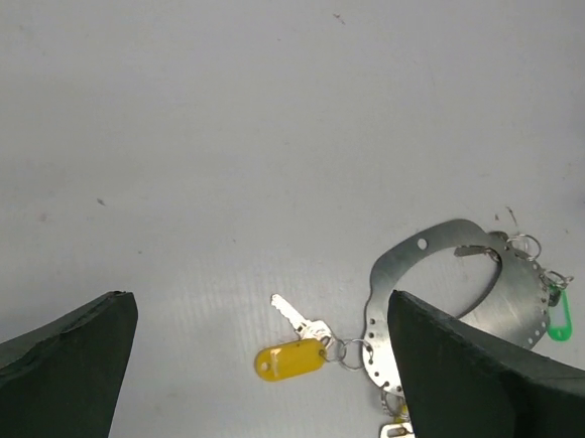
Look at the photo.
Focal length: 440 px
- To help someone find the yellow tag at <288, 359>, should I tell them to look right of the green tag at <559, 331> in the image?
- no
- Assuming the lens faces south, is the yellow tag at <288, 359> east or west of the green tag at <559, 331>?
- east
